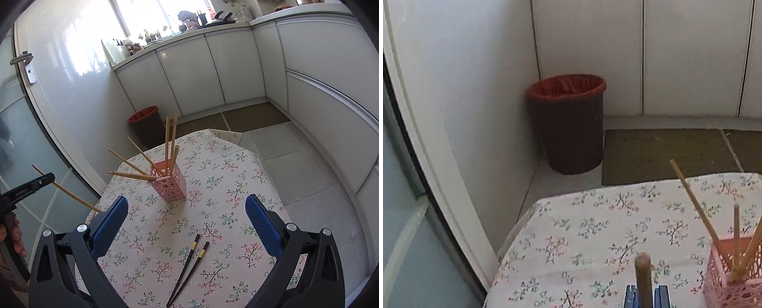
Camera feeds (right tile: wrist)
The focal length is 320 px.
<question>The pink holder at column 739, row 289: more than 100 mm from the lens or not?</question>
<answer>yes</answer>
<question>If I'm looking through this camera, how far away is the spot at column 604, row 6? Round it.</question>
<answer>106 cm</answer>
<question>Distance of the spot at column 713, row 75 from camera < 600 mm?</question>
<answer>no</answer>
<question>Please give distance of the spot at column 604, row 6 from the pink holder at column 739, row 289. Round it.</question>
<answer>103 cm</answer>
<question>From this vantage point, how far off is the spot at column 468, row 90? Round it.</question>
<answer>70 cm</answer>
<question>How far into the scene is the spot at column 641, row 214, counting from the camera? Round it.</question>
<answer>53 cm</answer>
